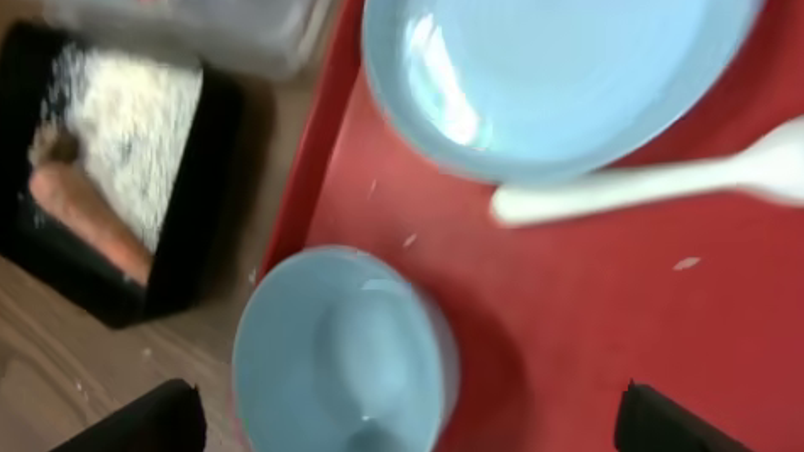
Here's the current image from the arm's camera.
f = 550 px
How far does the arm still need to advance before the fingertips are even with the white spoon? Use a full sentence. Answer: Counting only the direction the gripper points, the white spoon is ahead of the jaw tips by 13.6 centimetres.
Is the white spoon to the gripper's left or to its right? Use a full sentence. Answer: Compared with the jaws, the white spoon is off to the right.
